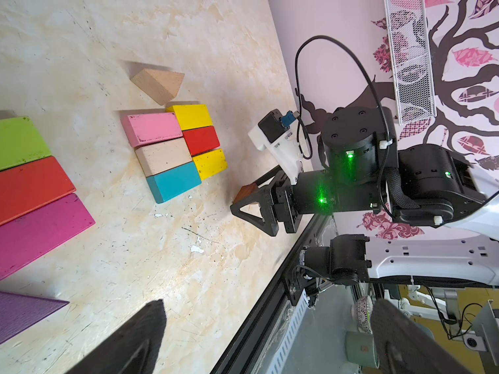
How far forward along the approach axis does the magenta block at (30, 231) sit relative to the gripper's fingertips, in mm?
The magenta block at (30, 231): 62 millimetres.
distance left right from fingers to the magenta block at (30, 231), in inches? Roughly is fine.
From here, 6 inches left.
